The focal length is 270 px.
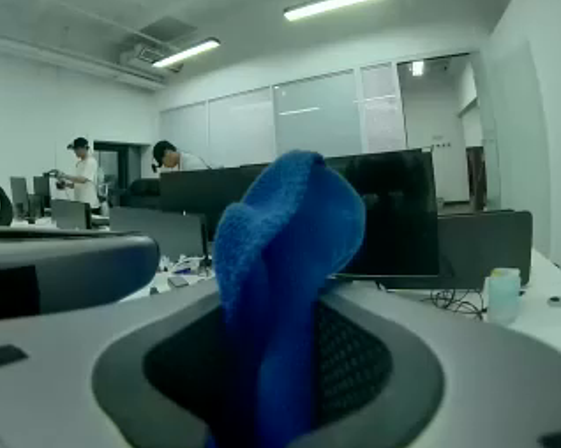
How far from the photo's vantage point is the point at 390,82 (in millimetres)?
2633

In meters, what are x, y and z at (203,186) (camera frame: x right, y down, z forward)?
(-0.395, -0.185, 1.339)

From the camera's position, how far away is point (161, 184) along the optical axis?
58.55 inches

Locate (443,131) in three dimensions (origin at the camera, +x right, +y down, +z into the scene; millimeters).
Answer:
(1930, -990, 2701)

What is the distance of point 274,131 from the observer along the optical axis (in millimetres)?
3405

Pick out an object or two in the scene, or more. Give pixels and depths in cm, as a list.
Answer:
- blue cloth (279,249): 9.5 cm

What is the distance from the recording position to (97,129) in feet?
11.610

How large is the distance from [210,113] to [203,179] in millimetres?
2904

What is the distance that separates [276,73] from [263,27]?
755mm

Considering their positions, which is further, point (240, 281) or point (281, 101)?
point (281, 101)

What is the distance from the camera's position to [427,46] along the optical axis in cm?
231.9

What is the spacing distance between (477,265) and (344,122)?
2.620 metres

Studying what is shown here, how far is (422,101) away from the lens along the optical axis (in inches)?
106.30

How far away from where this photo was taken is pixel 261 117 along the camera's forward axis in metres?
3.438

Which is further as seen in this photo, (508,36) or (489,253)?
(508,36)

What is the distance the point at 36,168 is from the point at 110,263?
4358 mm

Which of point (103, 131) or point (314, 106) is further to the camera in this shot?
point (103, 131)

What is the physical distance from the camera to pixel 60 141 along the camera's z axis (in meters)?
3.112
